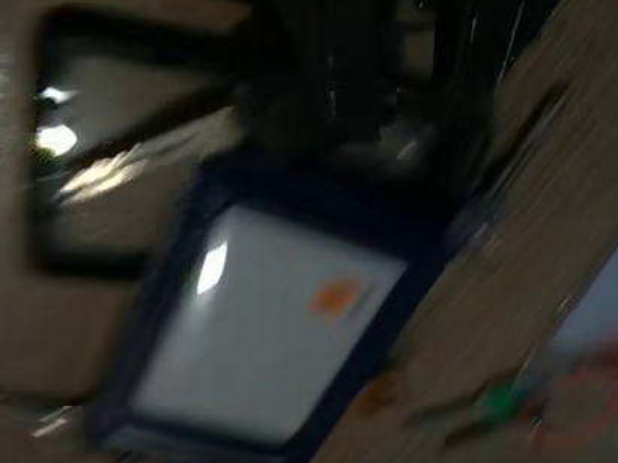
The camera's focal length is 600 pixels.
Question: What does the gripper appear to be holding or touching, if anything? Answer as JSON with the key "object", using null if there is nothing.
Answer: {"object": "dark blue badge holder with a white card"}

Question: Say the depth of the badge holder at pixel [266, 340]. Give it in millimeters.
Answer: 168mm.

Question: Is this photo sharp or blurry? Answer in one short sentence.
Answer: The photo is blurry.

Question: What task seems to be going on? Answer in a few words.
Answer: Picking up or moving an item

